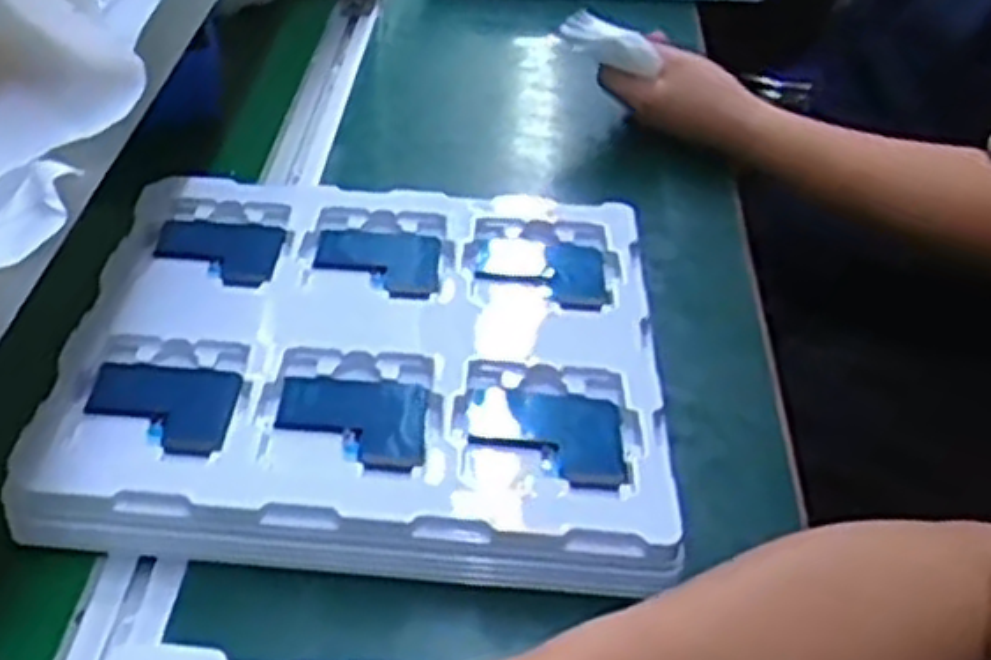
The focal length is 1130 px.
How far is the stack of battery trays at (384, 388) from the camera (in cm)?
64.2
